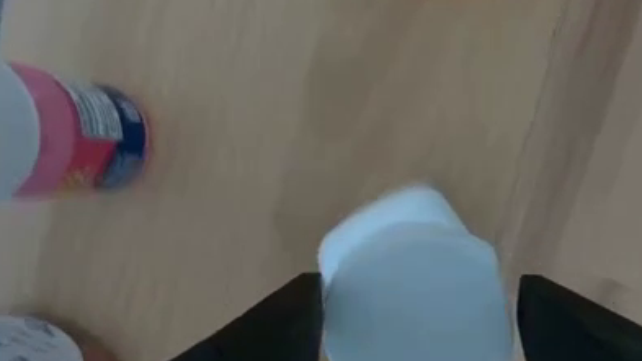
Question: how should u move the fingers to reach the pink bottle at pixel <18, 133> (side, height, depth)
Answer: Estimate: 96mm left, 30mm up and 27mm forward.

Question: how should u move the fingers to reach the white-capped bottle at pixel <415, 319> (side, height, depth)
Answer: Estimate: 3mm left, 0mm down and 6mm back.

